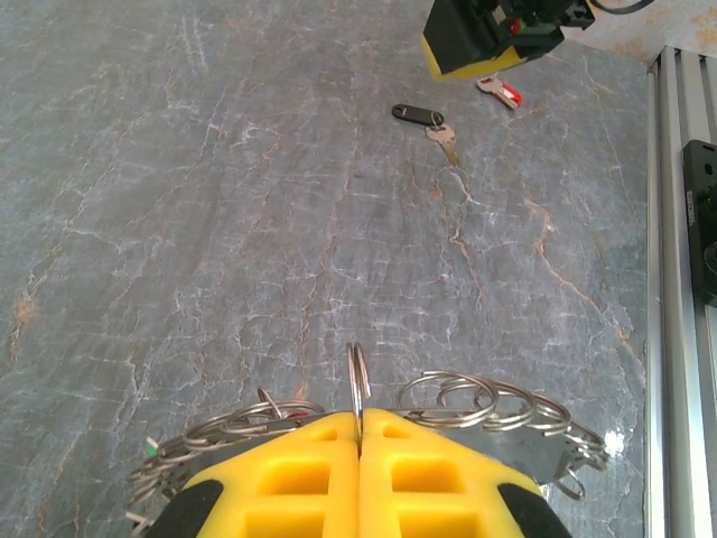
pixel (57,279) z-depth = 10.6 in
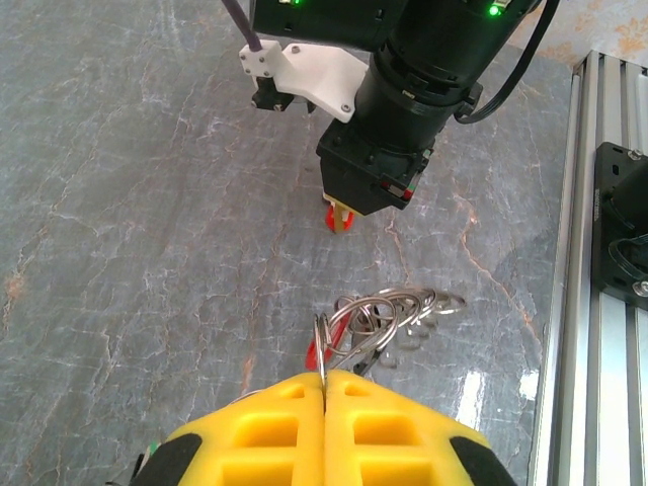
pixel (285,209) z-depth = 13.2 in
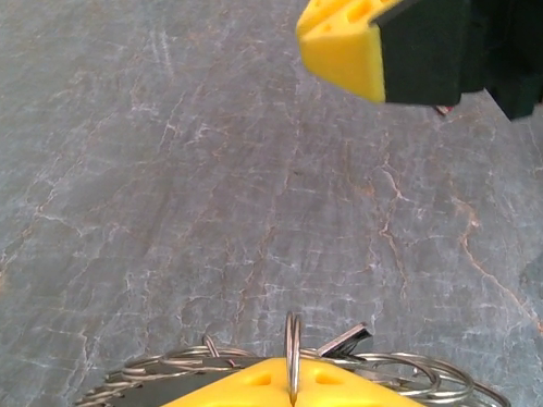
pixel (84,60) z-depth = 18.7 in
